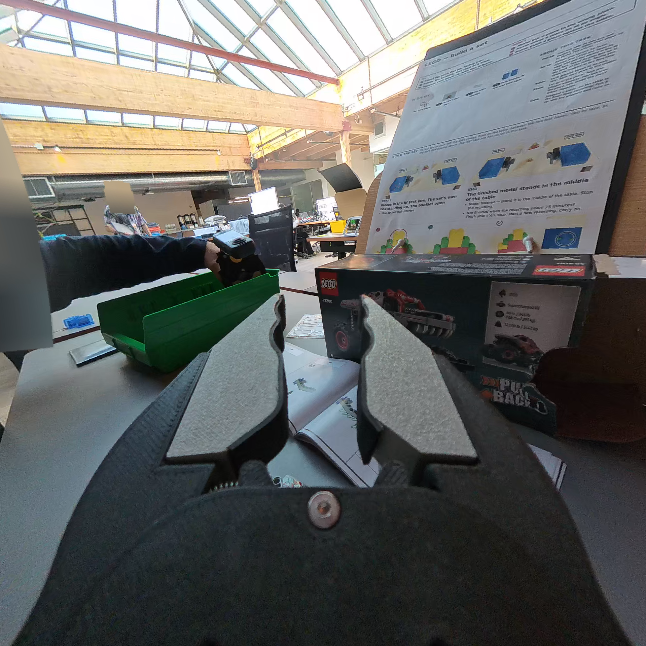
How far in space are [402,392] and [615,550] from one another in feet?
0.68

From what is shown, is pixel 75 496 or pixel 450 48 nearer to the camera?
pixel 75 496

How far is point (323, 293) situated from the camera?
355mm

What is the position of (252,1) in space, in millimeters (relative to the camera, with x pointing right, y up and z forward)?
(-1275, 5811, 4904)

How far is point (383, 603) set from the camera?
4.0 centimetres

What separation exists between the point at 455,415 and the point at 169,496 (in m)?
0.07

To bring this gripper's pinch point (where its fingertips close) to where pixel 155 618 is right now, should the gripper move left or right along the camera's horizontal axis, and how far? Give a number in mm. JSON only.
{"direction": "left", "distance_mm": 23}

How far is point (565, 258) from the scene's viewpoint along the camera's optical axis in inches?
9.52

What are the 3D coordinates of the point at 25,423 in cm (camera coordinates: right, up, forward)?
(-39.6, -13.4, 36.1)

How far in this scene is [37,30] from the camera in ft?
12.62

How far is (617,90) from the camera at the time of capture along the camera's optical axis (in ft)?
0.96

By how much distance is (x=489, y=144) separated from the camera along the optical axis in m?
0.36

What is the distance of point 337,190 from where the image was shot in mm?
2195

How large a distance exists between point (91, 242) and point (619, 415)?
75.8cm

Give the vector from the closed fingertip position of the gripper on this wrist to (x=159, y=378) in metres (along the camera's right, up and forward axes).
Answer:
(-0.255, -0.101, 0.271)

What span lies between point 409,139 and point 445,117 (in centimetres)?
5.7

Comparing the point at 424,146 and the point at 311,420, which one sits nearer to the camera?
the point at 311,420

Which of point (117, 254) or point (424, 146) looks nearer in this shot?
point (424, 146)

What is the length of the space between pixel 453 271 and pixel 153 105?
18.846ft

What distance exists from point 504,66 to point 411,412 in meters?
0.55

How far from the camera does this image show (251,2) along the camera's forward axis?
16.147 feet

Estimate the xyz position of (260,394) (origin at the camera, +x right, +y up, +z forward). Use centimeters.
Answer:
(-1.8, -2.1, 7.8)

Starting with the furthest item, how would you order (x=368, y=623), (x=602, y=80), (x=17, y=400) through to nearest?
(x=17, y=400) → (x=602, y=80) → (x=368, y=623)

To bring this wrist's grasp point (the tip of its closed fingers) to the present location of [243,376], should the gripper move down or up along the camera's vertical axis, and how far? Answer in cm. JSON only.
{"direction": "down", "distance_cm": 3.1}

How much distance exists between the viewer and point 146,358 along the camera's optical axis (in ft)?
1.36

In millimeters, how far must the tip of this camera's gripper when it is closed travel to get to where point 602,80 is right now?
435

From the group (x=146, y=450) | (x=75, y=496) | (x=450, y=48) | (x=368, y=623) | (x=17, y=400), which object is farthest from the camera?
(x=450, y=48)
